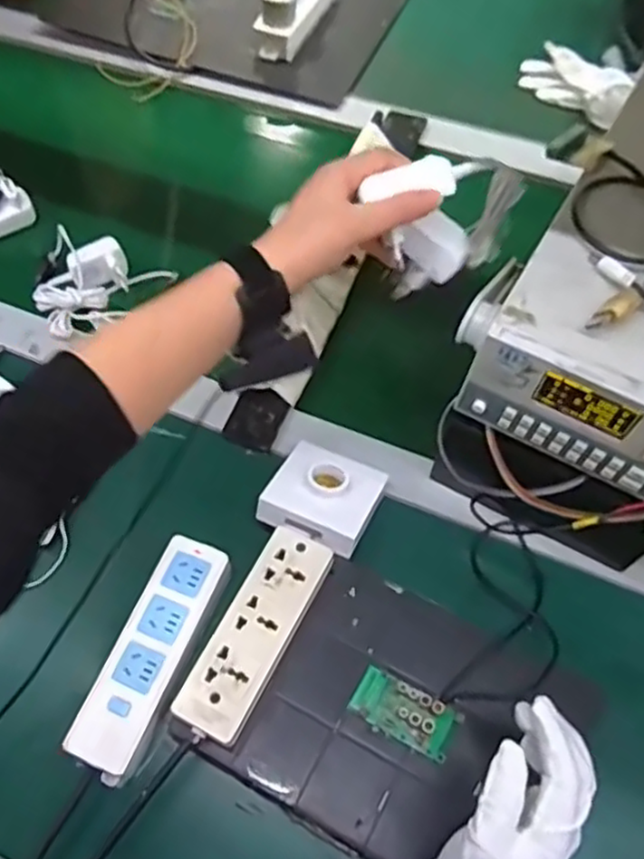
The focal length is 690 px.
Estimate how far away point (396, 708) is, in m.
0.51
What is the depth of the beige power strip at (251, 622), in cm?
54.3
